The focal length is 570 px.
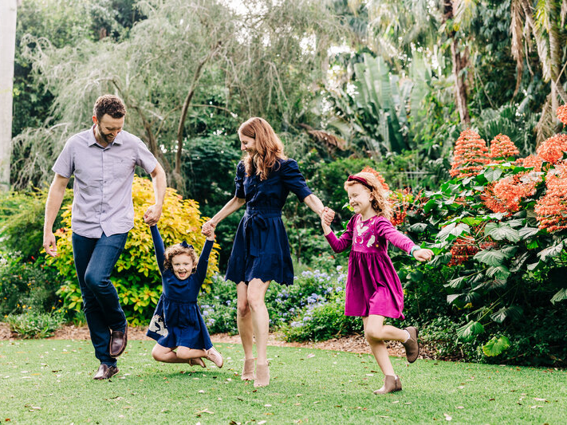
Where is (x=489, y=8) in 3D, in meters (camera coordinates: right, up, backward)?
(3.97, 3.94, -11.02)

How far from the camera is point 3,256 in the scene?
905 cm

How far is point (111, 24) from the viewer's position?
53.7ft

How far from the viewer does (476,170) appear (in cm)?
545

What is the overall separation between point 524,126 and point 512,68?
197 centimetres

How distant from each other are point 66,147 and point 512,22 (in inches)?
288

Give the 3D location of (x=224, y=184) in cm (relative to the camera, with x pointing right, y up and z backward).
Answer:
(-131, 62, -1264)

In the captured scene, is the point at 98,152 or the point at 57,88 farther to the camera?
the point at 57,88

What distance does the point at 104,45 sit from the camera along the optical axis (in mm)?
11018

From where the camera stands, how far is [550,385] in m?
3.78

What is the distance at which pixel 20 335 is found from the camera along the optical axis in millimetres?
7060

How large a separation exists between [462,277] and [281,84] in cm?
618

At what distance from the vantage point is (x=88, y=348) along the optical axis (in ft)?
19.7

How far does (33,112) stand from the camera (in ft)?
52.3

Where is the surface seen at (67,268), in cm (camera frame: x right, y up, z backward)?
(-277, -71, -726)

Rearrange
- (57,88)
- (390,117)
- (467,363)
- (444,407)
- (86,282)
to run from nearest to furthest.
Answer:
(444,407) → (86,282) → (467,363) → (57,88) → (390,117)

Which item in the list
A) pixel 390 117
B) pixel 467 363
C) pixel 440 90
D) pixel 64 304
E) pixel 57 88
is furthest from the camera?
pixel 390 117

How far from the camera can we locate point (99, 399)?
3.40 metres

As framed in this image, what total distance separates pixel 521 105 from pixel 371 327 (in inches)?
350

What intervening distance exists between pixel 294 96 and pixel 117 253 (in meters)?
7.07

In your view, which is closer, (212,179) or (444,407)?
(444,407)

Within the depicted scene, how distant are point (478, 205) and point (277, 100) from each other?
582cm

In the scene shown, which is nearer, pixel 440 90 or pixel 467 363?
pixel 467 363
